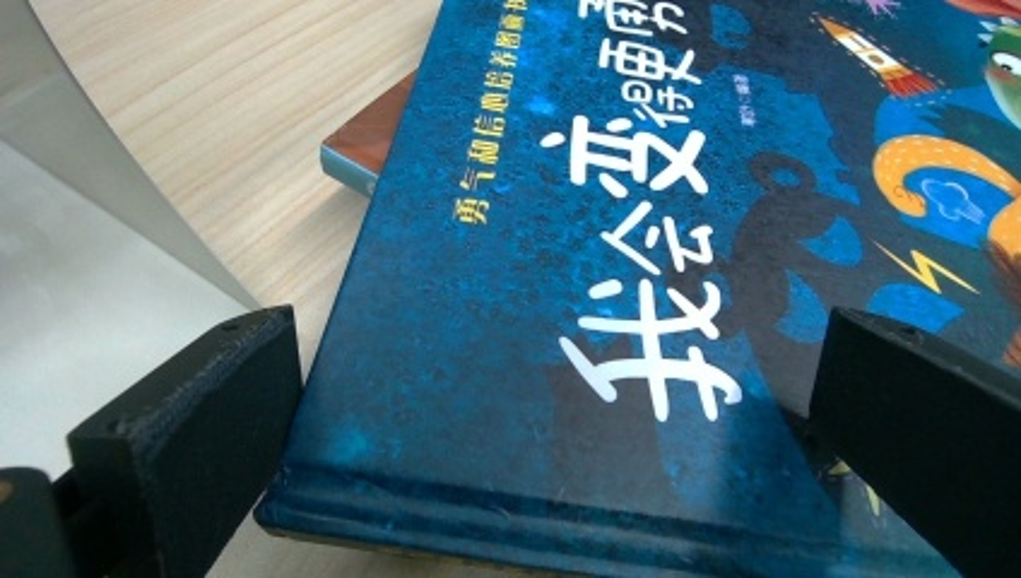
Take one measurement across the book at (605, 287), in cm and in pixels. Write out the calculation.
Actual size: about 13.4 cm
Endpoints: (340, 287), (1010, 287)
Size in pixels = 1010 - 340 = 670 px
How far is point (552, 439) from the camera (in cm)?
8.1
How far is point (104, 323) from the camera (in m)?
0.138
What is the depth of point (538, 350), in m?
0.089
